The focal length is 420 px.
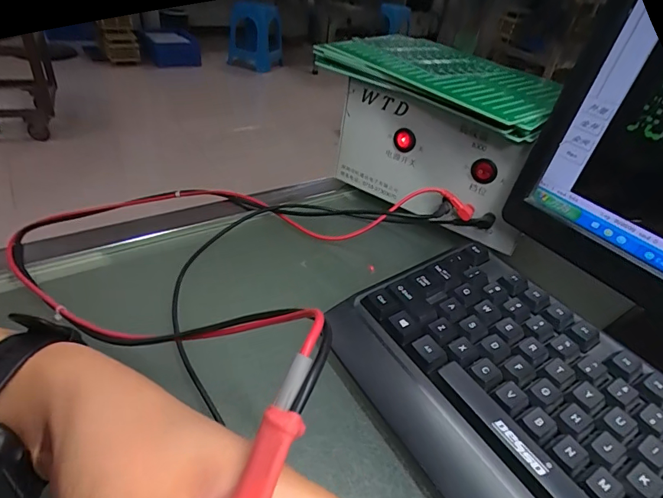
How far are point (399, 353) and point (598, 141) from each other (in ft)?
0.661

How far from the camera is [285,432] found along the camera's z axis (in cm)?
13.4

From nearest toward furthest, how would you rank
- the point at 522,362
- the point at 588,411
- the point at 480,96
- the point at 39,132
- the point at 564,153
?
the point at 588,411 → the point at 522,362 → the point at 564,153 → the point at 480,96 → the point at 39,132

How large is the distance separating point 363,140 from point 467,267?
0.617 feet

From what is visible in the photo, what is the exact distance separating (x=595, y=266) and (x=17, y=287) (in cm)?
44.5

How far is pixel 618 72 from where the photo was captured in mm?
276

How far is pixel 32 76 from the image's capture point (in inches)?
73.20

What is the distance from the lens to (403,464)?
239 millimetres

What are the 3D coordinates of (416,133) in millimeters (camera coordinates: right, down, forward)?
(81, -109, 398)

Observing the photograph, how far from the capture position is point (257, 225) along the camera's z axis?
400 mm

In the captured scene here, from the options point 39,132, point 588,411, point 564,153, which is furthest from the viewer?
point 39,132

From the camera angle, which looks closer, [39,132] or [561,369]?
[561,369]

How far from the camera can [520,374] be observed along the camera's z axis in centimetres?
25.6

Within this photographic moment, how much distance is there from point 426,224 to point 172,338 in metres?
0.267

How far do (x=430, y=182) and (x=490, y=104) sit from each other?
99mm

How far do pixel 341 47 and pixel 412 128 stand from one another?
0.353 ft

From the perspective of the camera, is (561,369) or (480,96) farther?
(480,96)

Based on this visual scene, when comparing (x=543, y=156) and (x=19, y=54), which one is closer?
(x=543, y=156)

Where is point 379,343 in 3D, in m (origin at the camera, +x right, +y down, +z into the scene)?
(0.032, 0.063, 0.279)

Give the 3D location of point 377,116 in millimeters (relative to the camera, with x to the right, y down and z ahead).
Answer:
(45, -131, 415)

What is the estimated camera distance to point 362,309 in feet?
0.982

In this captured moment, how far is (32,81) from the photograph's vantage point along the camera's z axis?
1.927 metres

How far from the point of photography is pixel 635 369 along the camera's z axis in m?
0.260
